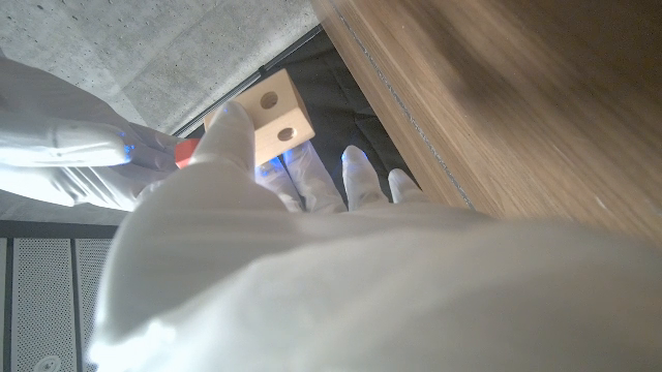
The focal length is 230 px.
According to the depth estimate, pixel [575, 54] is ten centimetres from the camera.
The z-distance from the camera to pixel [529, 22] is eleven centimetres.
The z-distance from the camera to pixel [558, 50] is ten centimetres.
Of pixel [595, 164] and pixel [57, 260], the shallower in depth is pixel [595, 164].
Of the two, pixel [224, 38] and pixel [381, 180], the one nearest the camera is pixel [381, 180].
